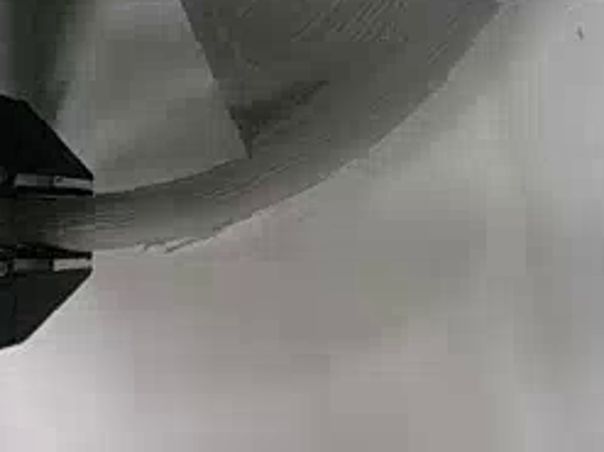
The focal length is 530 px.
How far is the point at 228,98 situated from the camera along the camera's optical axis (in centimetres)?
17.2

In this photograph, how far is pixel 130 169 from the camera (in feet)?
0.566

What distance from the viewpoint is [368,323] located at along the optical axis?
0.182m

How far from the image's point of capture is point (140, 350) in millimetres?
185

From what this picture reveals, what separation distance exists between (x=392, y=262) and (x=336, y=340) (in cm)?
3.3

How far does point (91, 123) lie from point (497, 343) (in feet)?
0.512

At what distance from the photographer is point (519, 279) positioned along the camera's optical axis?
18.1 cm

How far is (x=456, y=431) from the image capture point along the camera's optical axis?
182 millimetres

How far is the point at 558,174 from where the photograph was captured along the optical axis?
7.08 inches

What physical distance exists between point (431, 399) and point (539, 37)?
0.426 feet

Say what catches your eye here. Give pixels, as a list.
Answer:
- wheel [346,59]

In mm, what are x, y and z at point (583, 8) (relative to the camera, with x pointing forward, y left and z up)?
(179, -96, 75)

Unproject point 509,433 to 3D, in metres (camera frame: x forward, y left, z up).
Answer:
(0.182, -0.072, -0.072)

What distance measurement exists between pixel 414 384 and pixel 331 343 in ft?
0.105

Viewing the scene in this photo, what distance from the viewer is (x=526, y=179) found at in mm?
180
